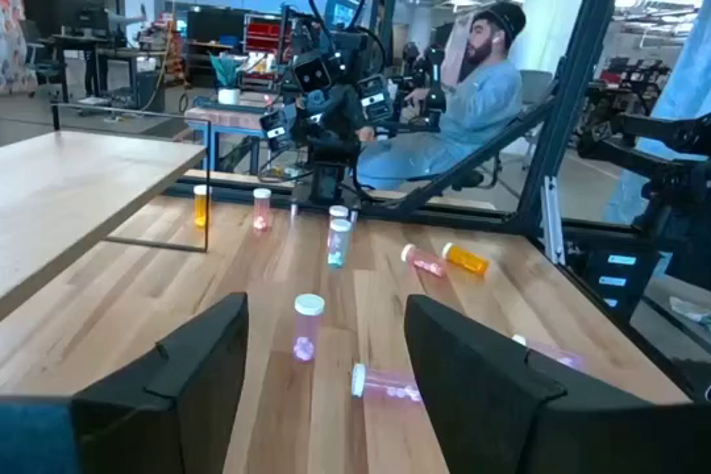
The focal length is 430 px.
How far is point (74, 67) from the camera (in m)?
4.812
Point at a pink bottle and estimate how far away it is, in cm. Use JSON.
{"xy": [420, 258], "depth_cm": 60.9}
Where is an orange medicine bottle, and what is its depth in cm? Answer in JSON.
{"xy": [458, 256], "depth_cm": 61.3}
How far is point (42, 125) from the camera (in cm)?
422.6
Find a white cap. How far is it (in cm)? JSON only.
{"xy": [310, 304], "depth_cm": 37.9}
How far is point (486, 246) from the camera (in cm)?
68.9
